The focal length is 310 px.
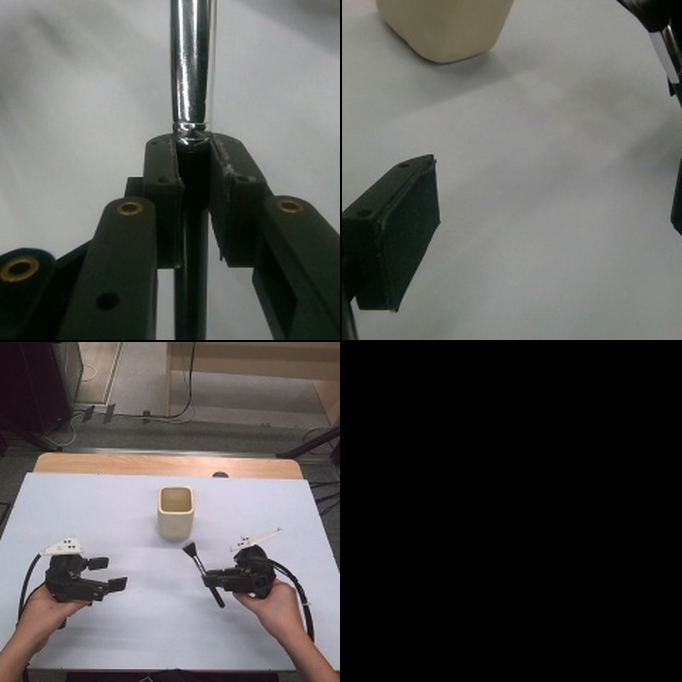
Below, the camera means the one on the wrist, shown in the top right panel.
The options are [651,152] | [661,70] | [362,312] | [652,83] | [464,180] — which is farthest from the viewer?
[661,70]

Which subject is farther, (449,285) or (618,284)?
(618,284)

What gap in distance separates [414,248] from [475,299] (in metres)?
0.087

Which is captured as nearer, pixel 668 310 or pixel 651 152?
pixel 668 310

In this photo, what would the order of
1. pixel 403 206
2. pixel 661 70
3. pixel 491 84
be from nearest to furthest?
pixel 403 206 < pixel 491 84 < pixel 661 70

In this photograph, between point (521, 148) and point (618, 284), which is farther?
point (521, 148)

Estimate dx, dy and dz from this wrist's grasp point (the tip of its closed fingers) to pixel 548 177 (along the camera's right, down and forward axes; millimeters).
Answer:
(12, 4, 115)

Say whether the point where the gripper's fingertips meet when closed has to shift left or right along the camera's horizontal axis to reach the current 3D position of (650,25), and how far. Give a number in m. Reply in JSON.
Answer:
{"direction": "right", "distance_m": 0.070}

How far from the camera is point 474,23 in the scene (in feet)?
0.737

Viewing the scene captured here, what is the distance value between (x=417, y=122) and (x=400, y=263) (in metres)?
0.147

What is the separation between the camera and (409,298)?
14.8cm

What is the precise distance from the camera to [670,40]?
0.630 feet

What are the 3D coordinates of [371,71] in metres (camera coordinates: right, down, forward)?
(-0.098, -0.069, 0.218)

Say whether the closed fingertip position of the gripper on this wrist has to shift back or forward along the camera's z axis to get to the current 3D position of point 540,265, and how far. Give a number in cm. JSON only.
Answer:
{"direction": "forward", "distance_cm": 7.2}

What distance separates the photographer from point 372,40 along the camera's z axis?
0.235 metres

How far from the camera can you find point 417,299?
0.149m

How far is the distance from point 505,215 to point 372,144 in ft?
0.299

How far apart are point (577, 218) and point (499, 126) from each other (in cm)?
9.0

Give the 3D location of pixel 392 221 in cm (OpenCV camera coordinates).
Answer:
(-2.8, 1.2, 7.2)

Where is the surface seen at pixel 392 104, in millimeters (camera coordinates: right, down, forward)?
(-80, -44, 209)

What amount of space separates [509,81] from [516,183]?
0.350 ft

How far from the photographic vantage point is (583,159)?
0.253 metres

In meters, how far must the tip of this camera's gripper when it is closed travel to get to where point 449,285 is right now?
0.087

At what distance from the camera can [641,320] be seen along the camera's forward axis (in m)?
0.188

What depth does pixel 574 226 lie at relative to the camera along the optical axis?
21.0 cm

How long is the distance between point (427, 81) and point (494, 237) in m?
0.129

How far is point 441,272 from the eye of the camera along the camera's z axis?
0.524 feet
